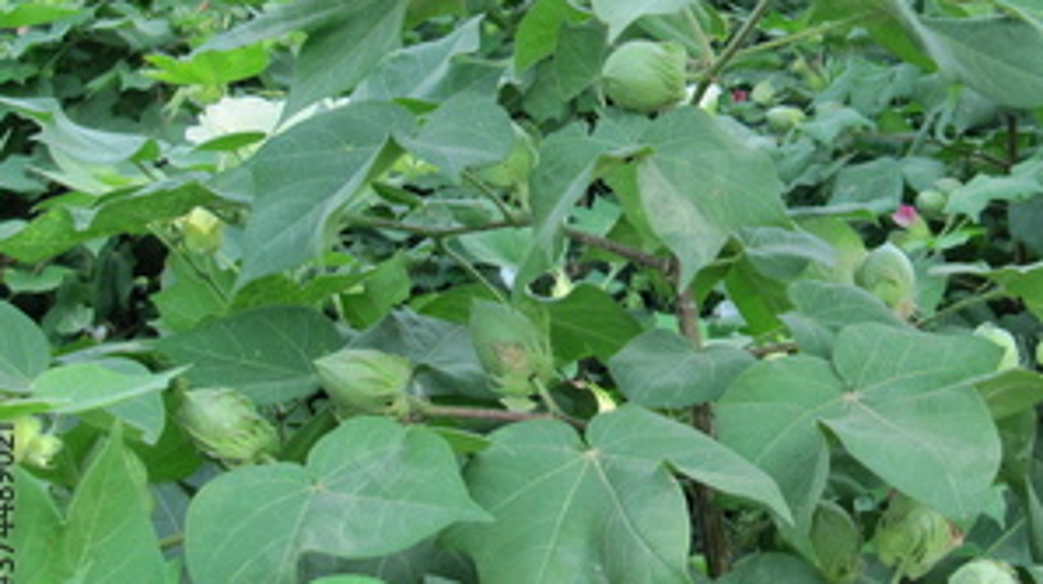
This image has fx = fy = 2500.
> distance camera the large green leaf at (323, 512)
1.013 m
